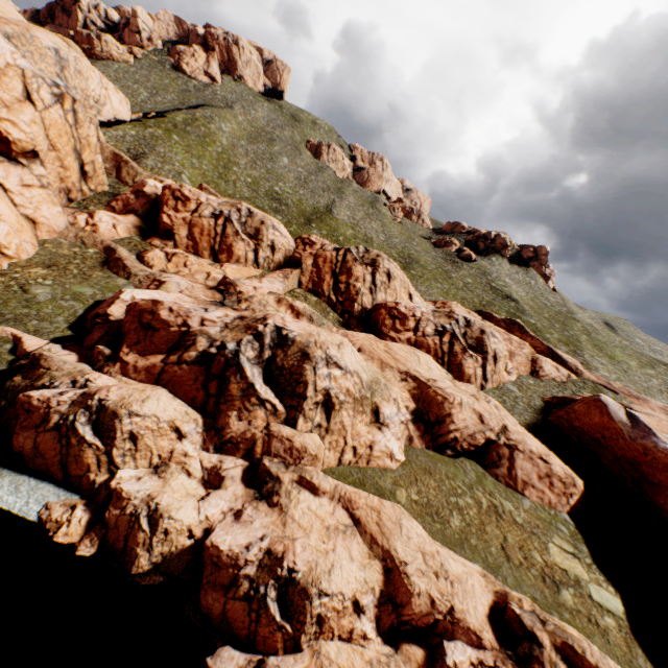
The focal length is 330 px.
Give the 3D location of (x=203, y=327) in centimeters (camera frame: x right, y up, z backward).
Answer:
(-863, 45, -2202)

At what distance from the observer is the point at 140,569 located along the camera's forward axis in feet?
47.5

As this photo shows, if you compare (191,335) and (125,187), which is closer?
(191,335)

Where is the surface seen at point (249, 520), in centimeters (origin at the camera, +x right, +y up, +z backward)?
(-405, -899, -1611)

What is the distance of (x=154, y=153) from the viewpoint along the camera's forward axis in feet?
181

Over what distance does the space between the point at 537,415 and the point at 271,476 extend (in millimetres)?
31399

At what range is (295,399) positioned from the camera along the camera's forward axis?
66.7ft

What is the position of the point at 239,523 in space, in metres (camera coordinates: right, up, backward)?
(-4.55, -9.13, -16.09)

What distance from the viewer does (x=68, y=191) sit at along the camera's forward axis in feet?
128

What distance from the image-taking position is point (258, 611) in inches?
526

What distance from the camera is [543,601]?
19.0 m

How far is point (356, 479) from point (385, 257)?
32.7 meters

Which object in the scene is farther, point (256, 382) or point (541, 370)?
point (541, 370)

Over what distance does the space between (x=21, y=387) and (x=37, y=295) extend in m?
11.6

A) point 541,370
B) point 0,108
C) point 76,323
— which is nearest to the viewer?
point 76,323

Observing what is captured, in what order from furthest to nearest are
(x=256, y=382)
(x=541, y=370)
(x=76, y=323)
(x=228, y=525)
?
(x=541, y=370) → (x=76, y=323) → (x=256, y=382) → (x=228, y=525)

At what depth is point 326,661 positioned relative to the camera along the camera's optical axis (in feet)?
43.4

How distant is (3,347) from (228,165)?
58.5m

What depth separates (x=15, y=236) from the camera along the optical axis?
29016mm

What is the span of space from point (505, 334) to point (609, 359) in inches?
1002

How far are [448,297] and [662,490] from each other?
3767cm

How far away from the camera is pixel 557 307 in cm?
7262

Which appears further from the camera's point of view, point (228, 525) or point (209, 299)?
point (209, 299)
